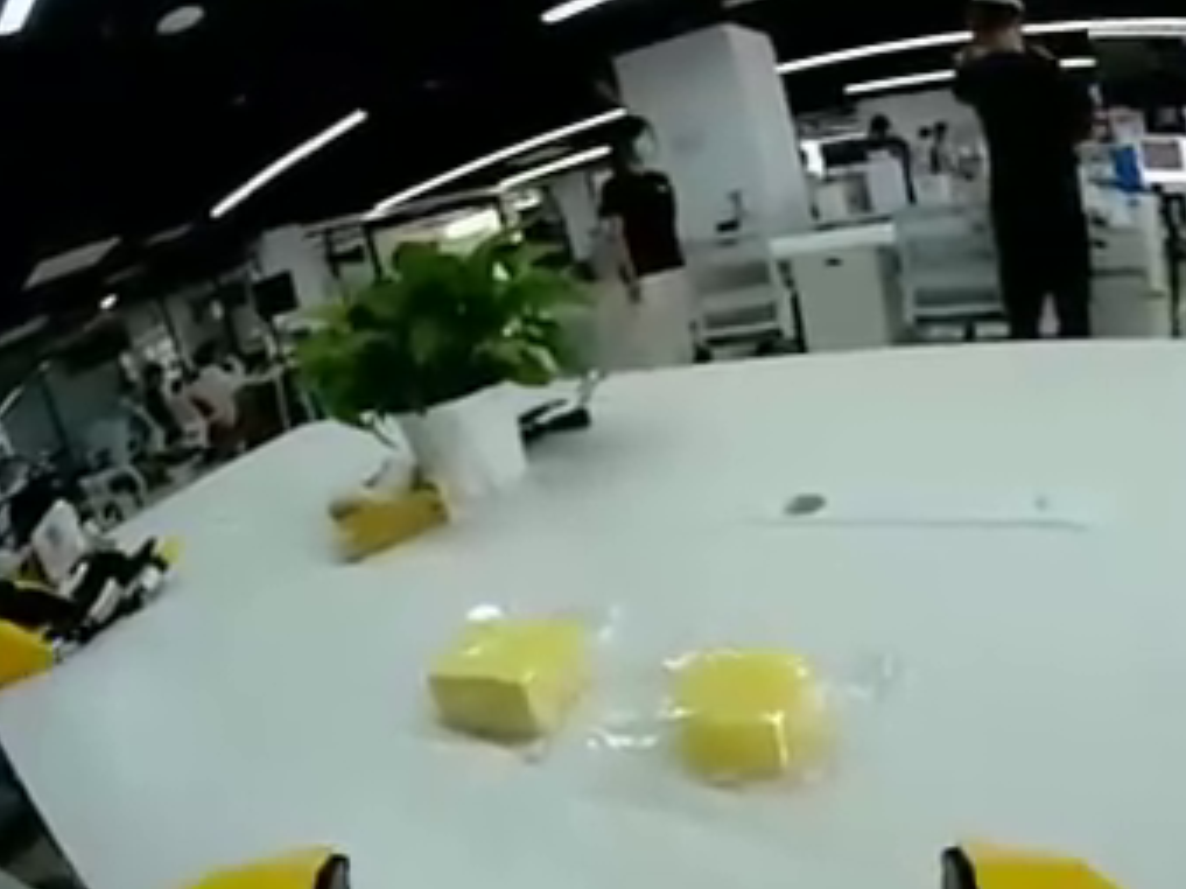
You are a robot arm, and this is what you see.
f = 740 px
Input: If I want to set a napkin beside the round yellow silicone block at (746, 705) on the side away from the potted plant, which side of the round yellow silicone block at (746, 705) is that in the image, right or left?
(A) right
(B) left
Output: (A)
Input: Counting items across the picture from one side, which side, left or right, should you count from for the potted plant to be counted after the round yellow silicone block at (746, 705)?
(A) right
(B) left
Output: (A)
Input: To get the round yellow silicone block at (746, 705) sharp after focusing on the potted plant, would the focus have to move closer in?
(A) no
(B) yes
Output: (B)
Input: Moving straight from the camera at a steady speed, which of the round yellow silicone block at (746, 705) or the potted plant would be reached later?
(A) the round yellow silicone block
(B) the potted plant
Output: (B)
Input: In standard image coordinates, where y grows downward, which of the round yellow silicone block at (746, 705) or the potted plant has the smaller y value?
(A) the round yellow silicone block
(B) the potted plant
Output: (B)
